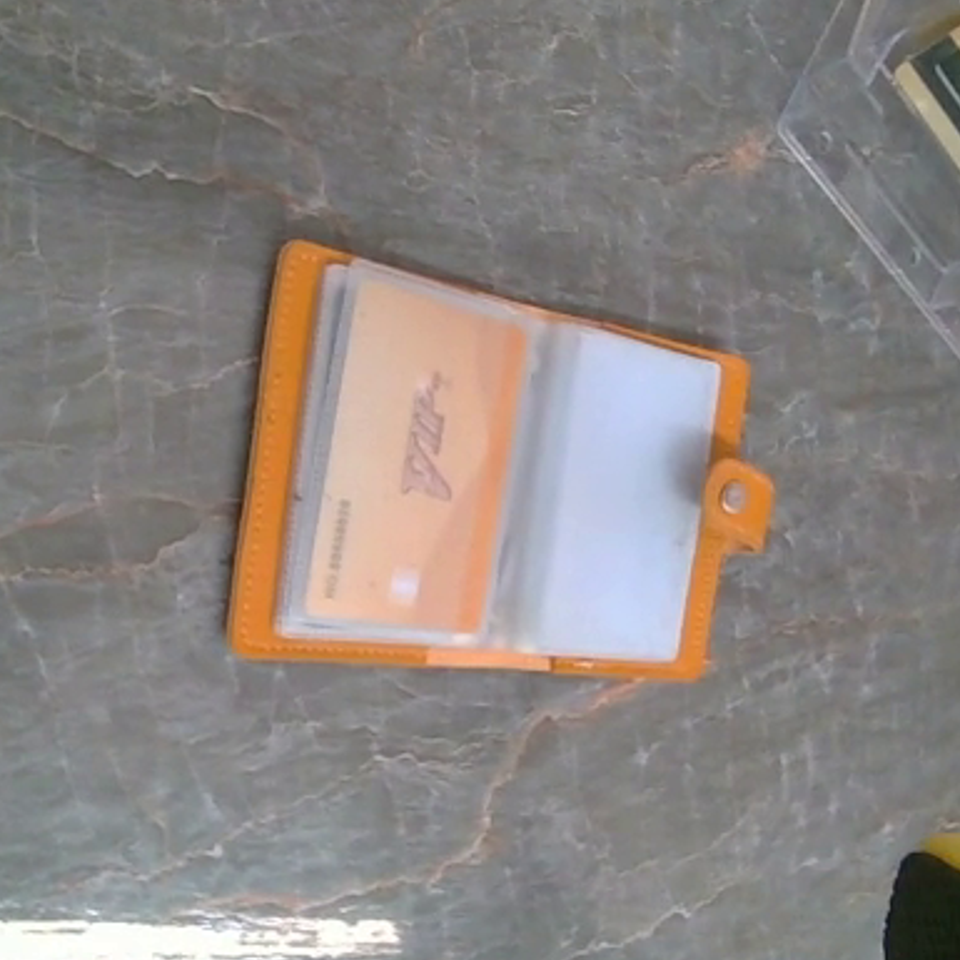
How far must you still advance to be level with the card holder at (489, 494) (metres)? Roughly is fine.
0.18 meters
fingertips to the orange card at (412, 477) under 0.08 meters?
no
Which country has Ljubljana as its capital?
Slovenia
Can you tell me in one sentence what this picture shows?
An open orange holder with clear plastic sleeves lies on a gray, veined stone-like surface, with part of a clear plastic container at the upper right.
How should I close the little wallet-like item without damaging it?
Fold it gently and press the snap
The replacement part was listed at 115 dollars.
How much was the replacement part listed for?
115 dollars
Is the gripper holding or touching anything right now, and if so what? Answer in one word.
Nothing
